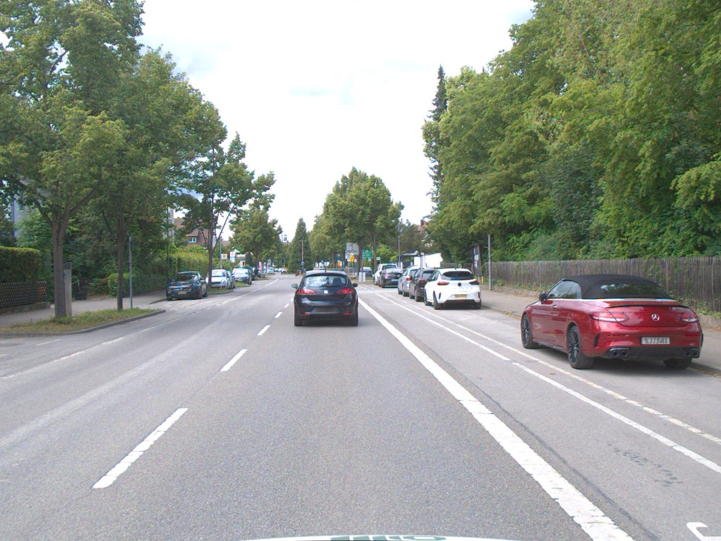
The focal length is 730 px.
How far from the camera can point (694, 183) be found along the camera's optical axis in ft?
54.0

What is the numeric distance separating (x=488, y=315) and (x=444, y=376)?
43.3 ft

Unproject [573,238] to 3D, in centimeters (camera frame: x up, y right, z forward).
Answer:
(111, 776, 2658)

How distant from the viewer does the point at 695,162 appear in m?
17.8

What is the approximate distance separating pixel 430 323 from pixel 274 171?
3167cm

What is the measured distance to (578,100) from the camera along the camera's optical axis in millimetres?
19822

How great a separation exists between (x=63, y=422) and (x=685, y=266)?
48.8ft

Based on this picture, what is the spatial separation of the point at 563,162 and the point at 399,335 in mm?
18991

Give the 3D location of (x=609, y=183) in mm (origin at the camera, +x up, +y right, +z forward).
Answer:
(2254, 6779, 19879)

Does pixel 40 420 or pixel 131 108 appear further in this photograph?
pixel 131 108

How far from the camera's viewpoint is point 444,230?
48.9 meters

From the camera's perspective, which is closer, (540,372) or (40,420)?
(40,420)

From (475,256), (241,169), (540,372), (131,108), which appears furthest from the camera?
(241,169)

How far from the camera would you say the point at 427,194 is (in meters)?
50.2

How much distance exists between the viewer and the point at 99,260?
1805 inches

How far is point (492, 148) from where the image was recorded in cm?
4294

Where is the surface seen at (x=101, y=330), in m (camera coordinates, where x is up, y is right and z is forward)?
(-1.57, -7.11, 19.89)

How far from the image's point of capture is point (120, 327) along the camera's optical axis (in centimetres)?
2087

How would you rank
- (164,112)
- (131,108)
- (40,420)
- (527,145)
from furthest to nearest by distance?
1. (527,145)
2. (164,112)
3. (131,108)
4. (40,420)

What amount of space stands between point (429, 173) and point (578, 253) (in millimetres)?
37106

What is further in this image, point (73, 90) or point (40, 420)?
point (73, 90)

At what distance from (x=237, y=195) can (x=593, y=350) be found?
4340cm

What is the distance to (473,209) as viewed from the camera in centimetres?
3952
